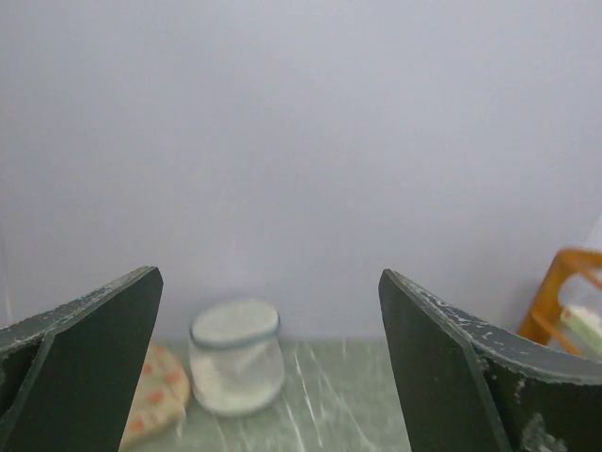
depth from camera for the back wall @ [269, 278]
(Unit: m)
0.807
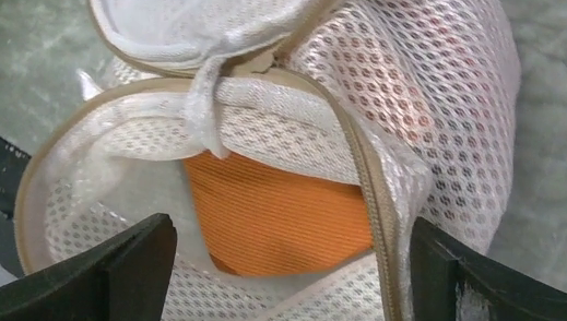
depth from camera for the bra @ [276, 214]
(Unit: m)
0.196
